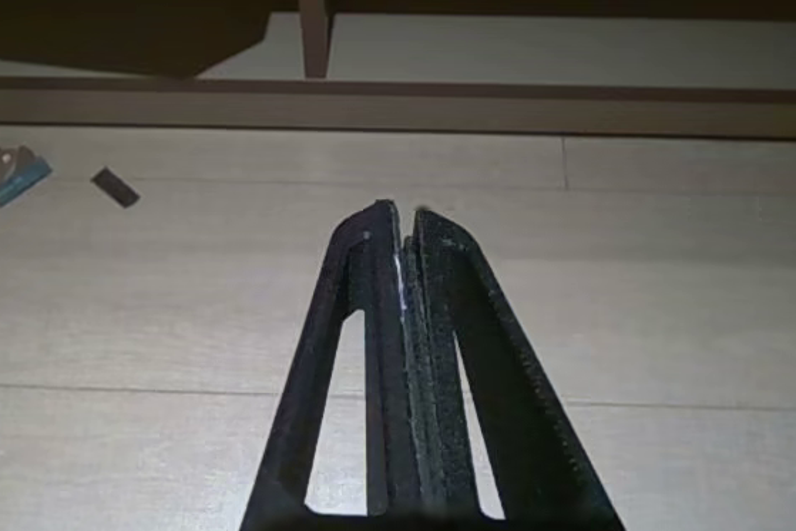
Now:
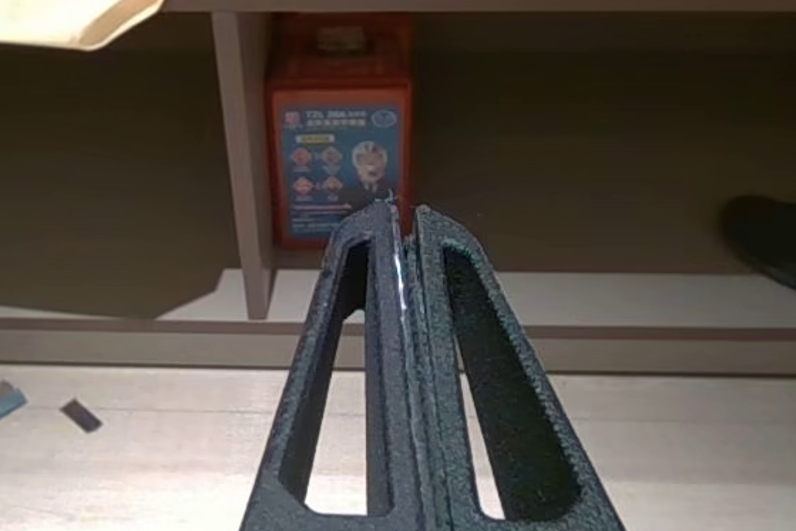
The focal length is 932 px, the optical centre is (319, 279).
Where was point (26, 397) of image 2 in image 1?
[50, 167]
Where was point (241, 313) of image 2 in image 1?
[297, 71]
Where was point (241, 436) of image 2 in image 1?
[297, 211]
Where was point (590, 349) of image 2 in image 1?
[689, 112]
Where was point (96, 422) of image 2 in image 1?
[132, 195]
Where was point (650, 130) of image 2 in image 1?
out of view
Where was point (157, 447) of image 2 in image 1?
[204, 226]
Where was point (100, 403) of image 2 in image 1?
[135, 172]
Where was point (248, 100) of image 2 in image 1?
out of view
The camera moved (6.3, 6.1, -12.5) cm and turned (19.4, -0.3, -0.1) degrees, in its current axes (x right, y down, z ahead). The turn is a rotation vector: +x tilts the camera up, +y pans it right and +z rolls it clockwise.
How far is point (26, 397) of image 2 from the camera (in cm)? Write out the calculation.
Same point in image 1: (50, 167)
Lens distortion: small
With the camera's turn undone = (50, 167) rotated by (-19.4, 0.3, 0.1) degrees = (51, 486)
Disparity in y = 486 - 397 = 89 px
Pixels from centre = 486 - 279 = 207 px
Depth = (focal length * move down - pixels from centre * move ahead) / disparity = (932 * 6.1 - 207 * (-12.5)) / 89 = (5685.2 - (-2587.5)) / 89 = 8272.7 / 89 = 93.0 cm
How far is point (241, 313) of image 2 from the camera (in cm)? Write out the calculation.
Same point in image 1: (297, 71)
Lens distortion: small
With the camera's turn undone = (297, 71) rotated by (-19.4, 0.3, 0.1) degrees = (302, 390)
Disparity in y = 390 - 313 = 77 px
Pixels from centre = 390 - 279 = 111 px
Depth = (focal length * move down - pixels from centre * move ahead) / disparity = (932 * 6.1 - 111 * (-12.5)) / 77 = (5685.2 - (-1387.5)) / 77 = 7072.7 / 77 = 91.9 cm
